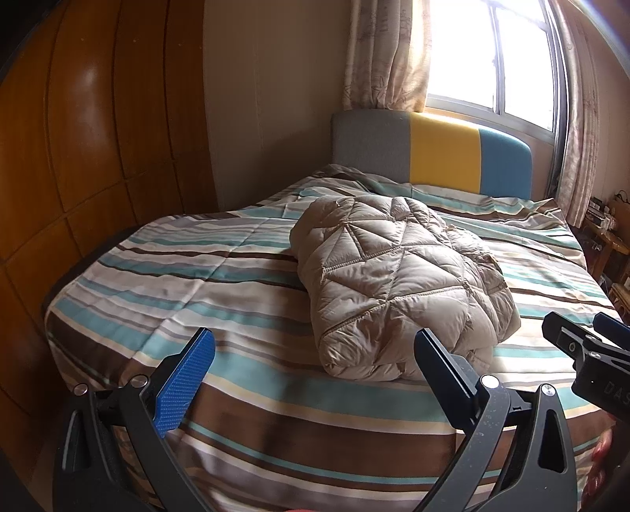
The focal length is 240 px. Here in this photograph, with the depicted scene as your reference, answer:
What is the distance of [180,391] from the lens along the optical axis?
74 millimetres

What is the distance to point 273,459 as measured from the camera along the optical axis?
18.3 cm

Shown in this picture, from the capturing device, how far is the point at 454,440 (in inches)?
7.12

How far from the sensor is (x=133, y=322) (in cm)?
33.2

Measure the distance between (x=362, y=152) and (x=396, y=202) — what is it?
0.82 metres

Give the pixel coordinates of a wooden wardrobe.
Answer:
[79,157]

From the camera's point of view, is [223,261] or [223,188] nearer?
[223,261]

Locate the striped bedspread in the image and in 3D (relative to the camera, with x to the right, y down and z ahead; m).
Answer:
[197, 276], at (-0.237, 0.023, 0.443)

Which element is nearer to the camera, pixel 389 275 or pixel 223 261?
pixel 389 275

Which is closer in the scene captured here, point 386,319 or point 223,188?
point 386,319

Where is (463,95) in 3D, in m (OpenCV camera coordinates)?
(0.875, -1.013, 0.990)

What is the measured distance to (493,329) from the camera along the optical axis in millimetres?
220

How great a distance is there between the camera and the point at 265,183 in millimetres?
1547

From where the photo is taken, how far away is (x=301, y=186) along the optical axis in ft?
3.09

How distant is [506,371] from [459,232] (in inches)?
8.26

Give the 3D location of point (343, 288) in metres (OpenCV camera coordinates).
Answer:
(0.029, 0.025, 0.261)

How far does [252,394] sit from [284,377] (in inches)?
1.75

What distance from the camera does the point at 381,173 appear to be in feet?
3.37
